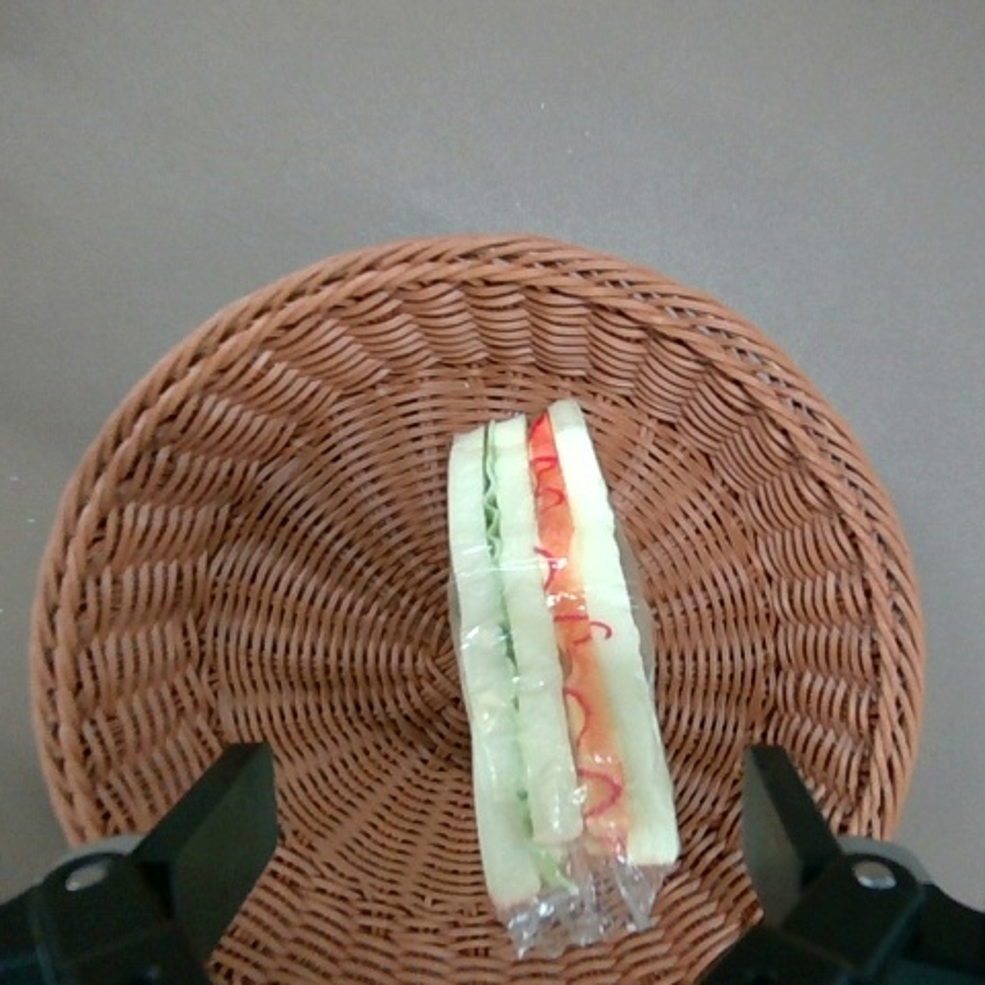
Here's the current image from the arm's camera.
Prompt: To grab the reddish-brown wicker basket at (222, 536), do I steer left or right?
Response: Left

Prompt: Horizontal and vertical move so the jaws point at the sandwich at (550, 657)?
Response: Right 6 mm, then up 2 mm

Prompt: Along the line the hand is pointing, how far ahead of the fingertips does the sandwich at (550, 657) lie?
Response: 52 mm

Prompt: If the gripper moves 300 mm in the direction it points, is it still short of the reddish-brown wicker basket at (222, 536), or not? Write 1 for yes and 0 for no.
Response: 0

